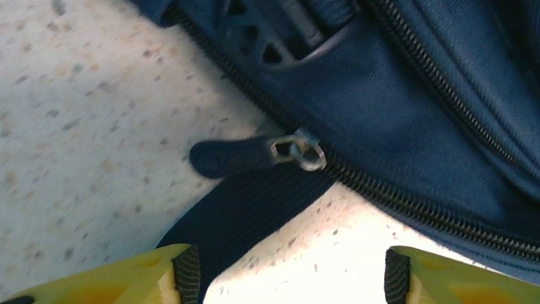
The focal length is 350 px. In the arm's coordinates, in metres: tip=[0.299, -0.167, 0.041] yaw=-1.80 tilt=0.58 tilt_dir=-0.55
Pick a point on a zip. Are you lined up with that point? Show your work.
Zip: at (401, 203)
Going straight down, the gripper lands at: (271, 240)
Offset right in the picture ~ 0.038 m
Offset up in the picture ~ 0.014 m
Picture right, in the arm's axes = (cos(yaw), sin(yaw)) = (cos(-1.80), sin(-1.80)) = (-0.227, -0.974)
Picture up, in the arm's axes = (-sin(yaw), cos(yaw)) = (0.974, -0.227)
Move = offset right * picture right + offset up * picture up = 0.038 * (-0.227, -0.974) + 0.014 * (0.974, -0.227) = (0.005, -0.040) m
Target = tip + move = (0.299, -0.167) + (0.005, -0.040) = (0.304, -0.207) m
Length of the move = sqrt(0.005**2 + (-0.040)**2) = 0.040 m
Lined up (within 0.02 m)? 0.040 >= 0.02, so no
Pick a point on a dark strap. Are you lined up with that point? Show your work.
Dark strap: at (252, 203)
Going straight down, the gripper lands at: (271, 240)
Offset right in the picture ~ -0.008 m
Offset up in the picture ~ 0.015 m
Picture right, in the arm's axes = (cos(yaw), sin(yaw)) = (cos(-1.80), sin(-1.80)) = (-0.227, -0.974)
Picture up, in the arm's axes = (-sin(yaw), cos(yaw)) = (0.974, -0.227)
Move = offset right * picture right + offset up * picture up = -0.008 * (-0.227, -0.974) + 0.015 * (0.974, -0.227) = (0.016, 0.004) m
Target = tip + move = (0.299, -0.167) + (0.016, 0.004) = (0.315, -0.163) m
Length of the move = sqrt(0.016**2 + 0.004**2) = 0.016 m
Lined up (within 0.02 m)? 0.016 < 0.02, so yes
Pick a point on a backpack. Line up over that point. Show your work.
Backpack: at (372, 65)
Going straight down, the gripper lands at: (271, 240)
Offset right in the picture ~ 0.025 m
Offset up in the picture ~ 0.055 m
Picture right, in the arm's axes = (cos(yaw), sin(yaw)) = (cos(-1.80), sin(-1.80)) = (-0.227, -0.974)
Picture up, in the arm's axes = (-sin(yaw), cos(yaw)) = (0.974, -0.227)
Move = offset right * picture right + offset up * picture up = 0.025 * (-0.227, -0.974) + 0.055 * (0.974, -0.227) = (0.048, -0.037) m
Target = tip + move = (0.299, -0.167) + (0.048, -0.037) = (0.347, -0.204) m
Length of the move = sqrt(0.048**2 + (-0.037)**2) = 0.061 m
Lined up before moving (within 0.02 m)? 0.061 >= 0.02, so no
